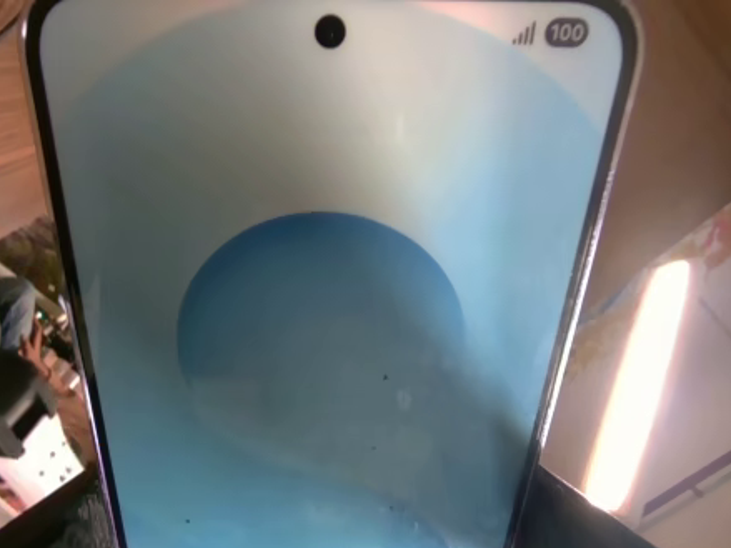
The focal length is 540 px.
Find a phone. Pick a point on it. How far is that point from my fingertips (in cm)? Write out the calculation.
Where the fingertips would meet: pixel (306, 492), depth ≈ 9.5 cm
Phone: pixel (328, 160), depth ≈ 6.4 cm
Forward = object depth − fingertip depth = 6.4 − 9.5 = -3.1 cm
Right of the fingertips ≈ 0.3 cm
Down from the fingertips ≈ -5.0 cm
Distance = √(forward² + right² + down²) = √((-3.1)² + 0.3² + (-5.0)²) = 5.9 cm
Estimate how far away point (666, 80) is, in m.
0.772
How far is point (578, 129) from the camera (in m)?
0.062
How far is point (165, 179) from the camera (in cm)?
6.5
